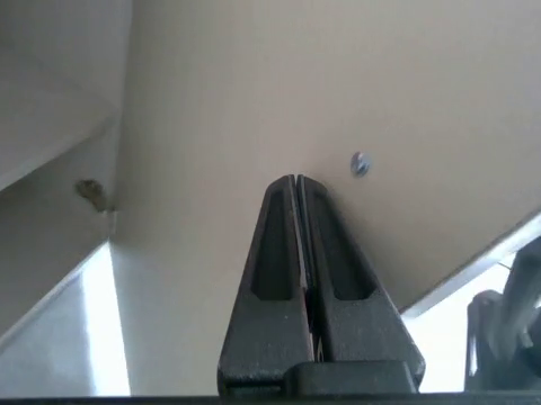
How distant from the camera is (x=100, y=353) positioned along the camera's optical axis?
68.1 cm

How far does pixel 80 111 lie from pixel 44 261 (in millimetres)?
288

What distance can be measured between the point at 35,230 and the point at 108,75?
330 millimetres

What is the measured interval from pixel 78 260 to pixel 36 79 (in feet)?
1.03

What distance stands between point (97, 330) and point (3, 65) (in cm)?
49.2

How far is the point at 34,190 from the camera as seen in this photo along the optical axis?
654 mm

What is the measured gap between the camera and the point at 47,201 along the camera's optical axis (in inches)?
25.91

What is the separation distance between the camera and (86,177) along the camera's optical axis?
0.59 metres

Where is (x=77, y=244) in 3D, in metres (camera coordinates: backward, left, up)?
(-0.643, 0.343, -0.075)

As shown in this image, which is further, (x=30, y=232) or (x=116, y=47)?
(x=30, y=232)

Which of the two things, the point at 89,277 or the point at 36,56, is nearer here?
the point at 36,56

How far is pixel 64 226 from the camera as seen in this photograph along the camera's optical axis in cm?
65.0

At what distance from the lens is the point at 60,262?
0.61 m

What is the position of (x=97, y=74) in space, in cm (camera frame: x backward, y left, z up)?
(-47.1, 22.4, 16.5)

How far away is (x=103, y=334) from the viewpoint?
70.3 cm

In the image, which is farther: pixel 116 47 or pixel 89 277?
pixel 89 277

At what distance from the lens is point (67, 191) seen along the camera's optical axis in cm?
63.1

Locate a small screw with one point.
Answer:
(362, 165)
